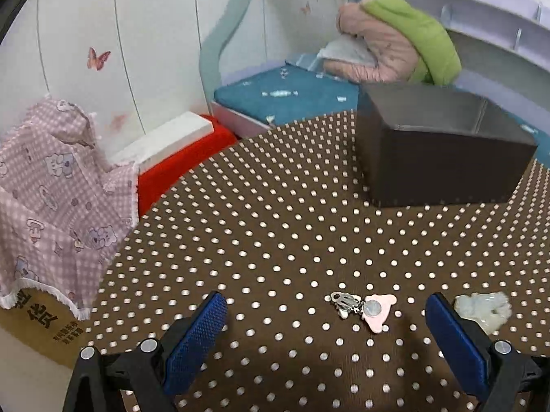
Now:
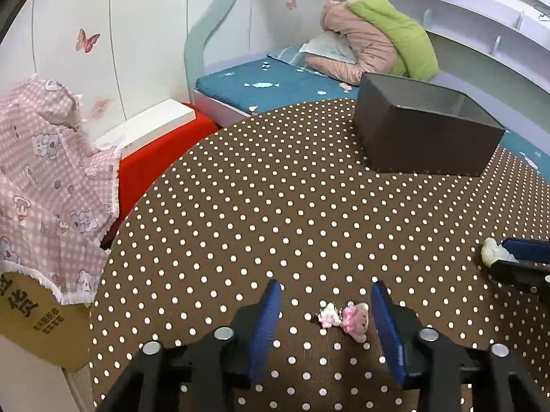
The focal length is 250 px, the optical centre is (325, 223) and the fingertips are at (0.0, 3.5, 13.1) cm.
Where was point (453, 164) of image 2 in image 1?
[475, 190]
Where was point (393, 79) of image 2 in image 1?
[399, 90]
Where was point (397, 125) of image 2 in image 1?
[397, 151]
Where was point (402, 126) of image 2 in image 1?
[407, 151]
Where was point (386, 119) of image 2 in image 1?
[383, 144]
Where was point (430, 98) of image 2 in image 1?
[443, 111]
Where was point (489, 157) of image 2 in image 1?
[519, 176]
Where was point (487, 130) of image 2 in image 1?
[515, 147]
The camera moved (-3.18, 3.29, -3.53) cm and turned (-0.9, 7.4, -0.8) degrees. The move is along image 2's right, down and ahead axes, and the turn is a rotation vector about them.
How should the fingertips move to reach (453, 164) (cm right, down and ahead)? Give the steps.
Same point in image 1: (475, 190)
Lens distortion: too large to triangulate
Estimated depth ≈ 22.8 cm
Right of the camera ≈ 13.1 cm
Down from the camera ≈ -6.2 cm
From the fingertips = (right, down, depth) - fingertips = (13.1, -6.2, 22.8) - (0.0, 3.5, 13.1) = (13.1, -9.7, 9.7) cm
Would closing now pinch that exact spot? no
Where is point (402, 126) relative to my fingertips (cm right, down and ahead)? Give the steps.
Same point in image 1: (407, 151)
Lens distortion: too large to triangulate
Estimated depth ≈ 18.8 cm
Right of the camera ≈ 6.3 cm
Down from the camera ≈ -8.0 cm
From the fingertips = (right, down, depth) - fingertips = (6.3, -8.0, 18.8) - (0.0, 3.5, 13.1) = (6.3, -11.5, 5.7) cm
Would closing now pinch that exact spot? no
